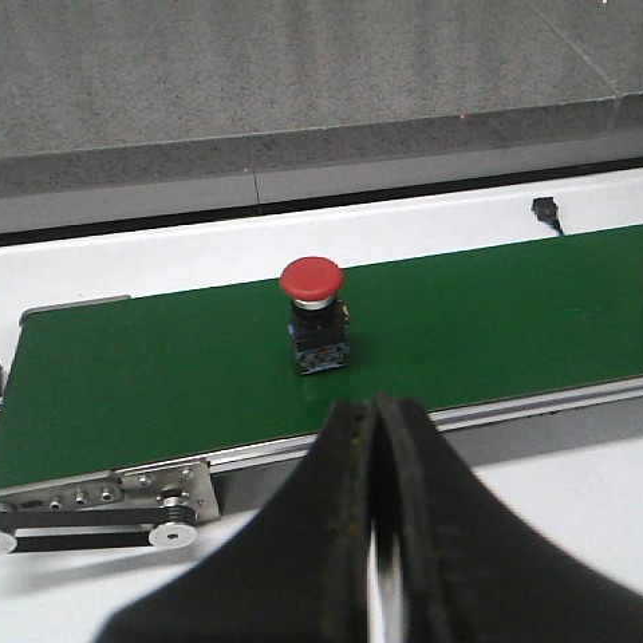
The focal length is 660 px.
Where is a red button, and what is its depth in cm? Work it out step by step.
Position in the image: (310, 277)
Endpoints: (280, 279), (342, 279)
Size in the image = 342 - 280 = 62 px
True size ≈ 3.8 cm
Depth = focal length · true size / size in the image = 660 · 3.8 / 62 = 40.5 cm
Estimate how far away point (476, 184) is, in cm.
71.4
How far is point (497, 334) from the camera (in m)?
0.459
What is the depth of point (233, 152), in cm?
62.6
